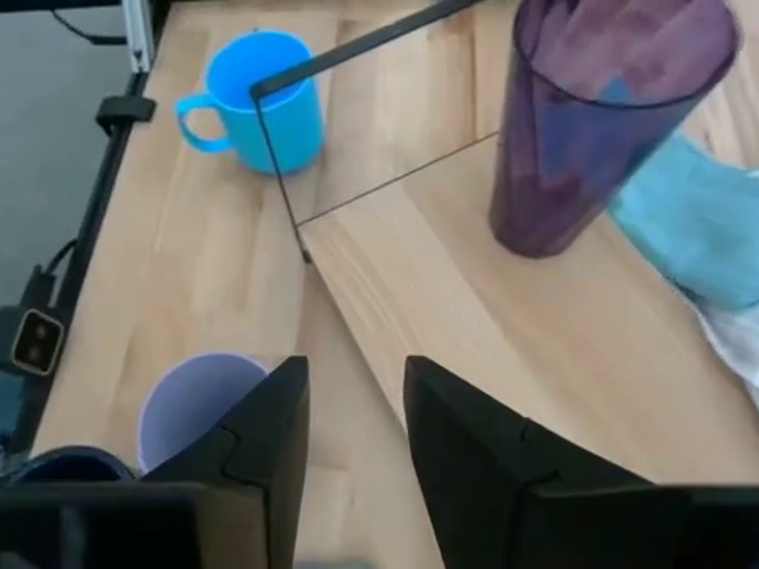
Which side edge, right or left, could the teal cloth at <721, 222> reach with the shorter sideways trip? -> right
Measured horizontally, which side edge of the photo is a shorter distance from the purple tumbler at <620, 62>: right or left? -> right
